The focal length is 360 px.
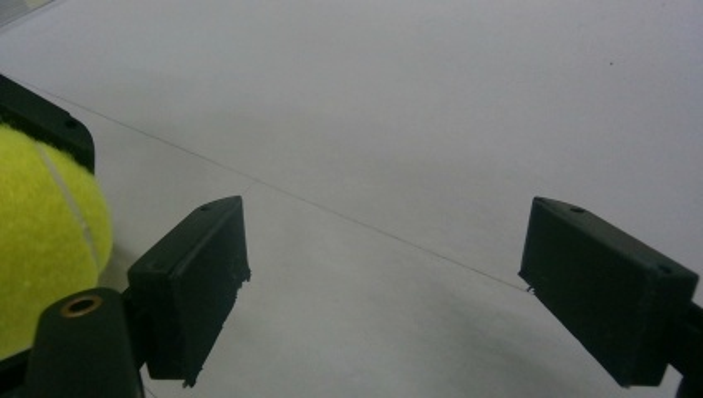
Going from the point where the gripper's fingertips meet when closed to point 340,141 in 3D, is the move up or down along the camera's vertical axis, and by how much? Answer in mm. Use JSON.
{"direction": "up", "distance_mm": 36}

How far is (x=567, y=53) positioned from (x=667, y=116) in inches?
2.55

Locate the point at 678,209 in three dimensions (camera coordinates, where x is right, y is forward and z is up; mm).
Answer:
(126, 138, -4)

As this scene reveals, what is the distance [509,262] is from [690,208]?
7.4 centimetres

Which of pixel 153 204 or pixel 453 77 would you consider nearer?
pixel 153 204

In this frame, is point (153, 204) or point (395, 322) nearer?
point (395, 322)

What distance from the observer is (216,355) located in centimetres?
12.7

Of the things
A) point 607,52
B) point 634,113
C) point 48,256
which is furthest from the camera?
point 607,52

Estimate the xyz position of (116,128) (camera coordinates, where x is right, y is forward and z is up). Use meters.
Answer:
(-0.147, 0.225, 0.044)

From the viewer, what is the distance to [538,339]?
116 millimetres

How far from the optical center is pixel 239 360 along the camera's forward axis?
0.411 ft

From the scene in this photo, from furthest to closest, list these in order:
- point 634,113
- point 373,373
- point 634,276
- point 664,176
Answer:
1. point 634,113
2. point 664,176
3. point 373,373
4. point 634,276

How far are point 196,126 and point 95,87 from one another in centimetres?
11.3

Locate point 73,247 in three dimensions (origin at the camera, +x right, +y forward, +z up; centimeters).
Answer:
(-7.8, 10.0, -1.4)

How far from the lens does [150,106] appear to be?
235mm

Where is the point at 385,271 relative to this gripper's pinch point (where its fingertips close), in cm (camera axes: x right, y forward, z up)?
(0.5, 2.7, -2.1)

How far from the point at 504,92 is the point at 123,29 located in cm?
32.6

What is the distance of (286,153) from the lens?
0.189 meters

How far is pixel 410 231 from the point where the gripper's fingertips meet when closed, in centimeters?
4.0

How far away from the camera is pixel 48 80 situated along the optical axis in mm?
278

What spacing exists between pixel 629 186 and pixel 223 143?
195 mm

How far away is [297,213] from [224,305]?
82mm

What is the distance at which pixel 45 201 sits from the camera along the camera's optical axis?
0.095m

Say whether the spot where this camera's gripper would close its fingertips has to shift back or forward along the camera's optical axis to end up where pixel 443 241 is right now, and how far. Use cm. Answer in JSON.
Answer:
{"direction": "forward", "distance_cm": 3.1}

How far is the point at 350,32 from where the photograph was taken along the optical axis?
0.848 feet

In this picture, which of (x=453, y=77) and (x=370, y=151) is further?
(x=453, y=77)

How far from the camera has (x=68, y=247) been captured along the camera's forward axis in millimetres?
99
